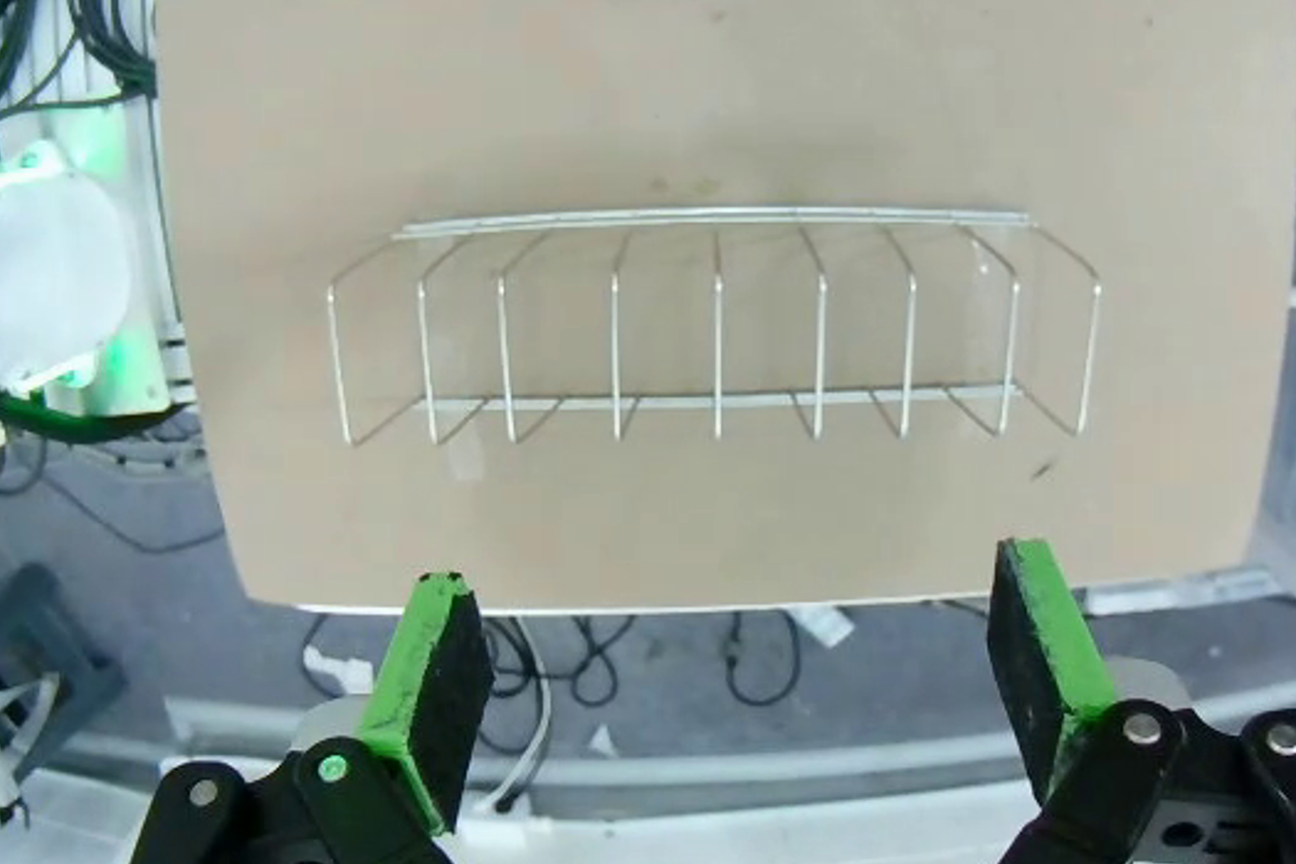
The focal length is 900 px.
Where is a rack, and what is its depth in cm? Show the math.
Pixel: (623, 314)
Opposite edges: (713, 209), (716, 438)
Apparent size = √((716 − 713)² + (438 − 209)²) = 229 px
Physical size ≈ 10.8 cm
Depth = focal length × physical size ÷ apparent size = 900 × 10.8 ÷ 229 = 42.4 cm
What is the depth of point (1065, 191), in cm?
41.3
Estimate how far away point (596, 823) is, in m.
1.520
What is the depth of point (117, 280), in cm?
51.6
